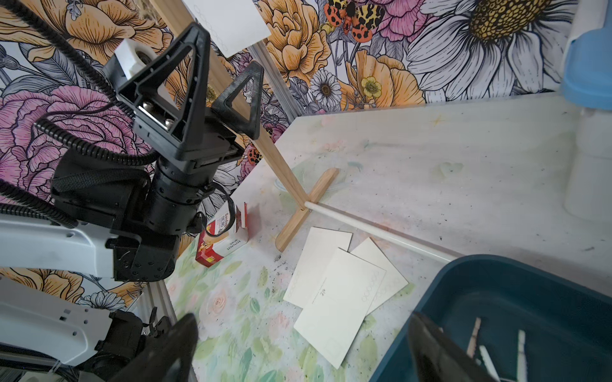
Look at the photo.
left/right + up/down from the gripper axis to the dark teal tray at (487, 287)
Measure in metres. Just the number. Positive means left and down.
[-0.213, 0.104]

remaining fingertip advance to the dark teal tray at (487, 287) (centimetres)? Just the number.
11.6

